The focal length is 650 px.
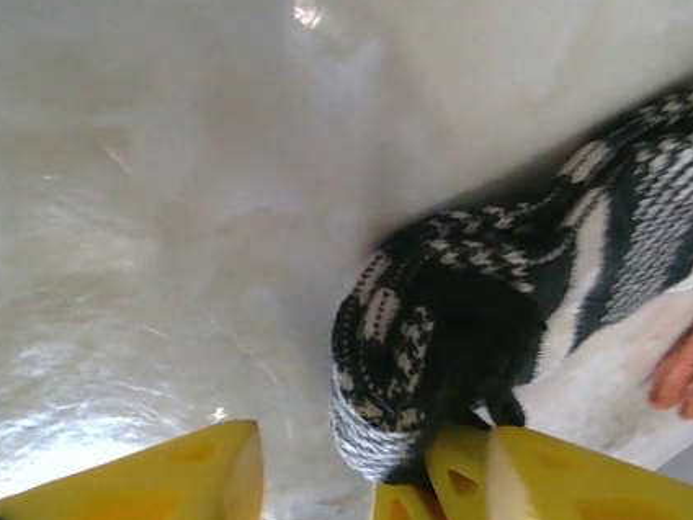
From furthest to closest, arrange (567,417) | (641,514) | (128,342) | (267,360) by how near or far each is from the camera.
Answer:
(567,417) → (267,360) → (128,342) → (641,514)

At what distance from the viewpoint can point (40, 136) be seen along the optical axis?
0.066 metres

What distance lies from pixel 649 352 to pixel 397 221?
0.199m

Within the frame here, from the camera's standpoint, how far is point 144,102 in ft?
0.224

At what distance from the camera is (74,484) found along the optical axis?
0.074m

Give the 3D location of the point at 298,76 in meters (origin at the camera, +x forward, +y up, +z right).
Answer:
(0.075, 0.022, -0.006)

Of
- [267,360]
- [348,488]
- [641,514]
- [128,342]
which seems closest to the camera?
[641,514]

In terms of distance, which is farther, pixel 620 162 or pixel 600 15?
pixel 620 162

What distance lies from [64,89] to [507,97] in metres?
0.062

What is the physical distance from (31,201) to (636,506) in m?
0.075

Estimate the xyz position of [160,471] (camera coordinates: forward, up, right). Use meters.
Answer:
(0.077, -0.025, -0.022)

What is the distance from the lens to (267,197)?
3.46 inches

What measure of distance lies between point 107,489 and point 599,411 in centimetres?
26.9

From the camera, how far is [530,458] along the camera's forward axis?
0.262 ft

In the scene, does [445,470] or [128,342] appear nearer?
[128,342]

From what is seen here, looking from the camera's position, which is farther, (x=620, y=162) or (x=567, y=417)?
(x=567, y=417)

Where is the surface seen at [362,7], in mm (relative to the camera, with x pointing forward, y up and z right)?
(72, 29, 2)

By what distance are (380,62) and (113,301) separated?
0.158 feet

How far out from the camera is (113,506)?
75 mm

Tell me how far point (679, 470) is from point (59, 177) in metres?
0.763

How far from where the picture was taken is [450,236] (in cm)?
10.9

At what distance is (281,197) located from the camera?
0.089 metres

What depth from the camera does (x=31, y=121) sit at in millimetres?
64
